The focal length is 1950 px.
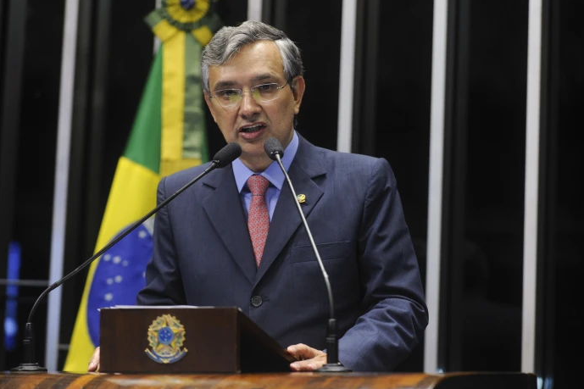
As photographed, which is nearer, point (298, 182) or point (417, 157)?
point (298, 182)

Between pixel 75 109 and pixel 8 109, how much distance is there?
0.32 meters

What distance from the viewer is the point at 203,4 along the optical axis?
819 centimetres

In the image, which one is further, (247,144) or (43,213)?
(43,213)

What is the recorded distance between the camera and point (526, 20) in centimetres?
815

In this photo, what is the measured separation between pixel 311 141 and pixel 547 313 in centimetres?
133

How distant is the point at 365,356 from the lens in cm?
396

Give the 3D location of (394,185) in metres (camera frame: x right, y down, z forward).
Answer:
(0.25, -0.02, 4.76)

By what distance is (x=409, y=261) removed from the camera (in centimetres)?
449

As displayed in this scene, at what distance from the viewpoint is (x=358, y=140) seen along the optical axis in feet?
27.4

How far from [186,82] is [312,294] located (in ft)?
12.4

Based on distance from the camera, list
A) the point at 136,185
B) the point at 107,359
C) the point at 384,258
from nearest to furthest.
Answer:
the point at 107,359
the point at 384,258
the point at 136,185

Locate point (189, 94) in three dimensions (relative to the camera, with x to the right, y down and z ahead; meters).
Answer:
(-0.43, -0.42, 8.12)

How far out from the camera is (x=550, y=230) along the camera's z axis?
7.92 meters

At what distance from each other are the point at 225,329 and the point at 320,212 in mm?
1330

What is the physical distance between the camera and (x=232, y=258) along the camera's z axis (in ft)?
15.0

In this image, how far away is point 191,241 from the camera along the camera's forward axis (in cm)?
473

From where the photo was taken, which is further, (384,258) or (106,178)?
(106,178)

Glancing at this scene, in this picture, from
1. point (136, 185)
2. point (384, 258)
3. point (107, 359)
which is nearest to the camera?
point (107, 359)

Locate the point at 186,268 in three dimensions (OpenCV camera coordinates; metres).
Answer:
(-0.25, 0.18, 4.68)

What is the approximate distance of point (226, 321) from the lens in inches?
129

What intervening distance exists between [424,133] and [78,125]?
1.63 m

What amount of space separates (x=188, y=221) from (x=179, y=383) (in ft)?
5.64
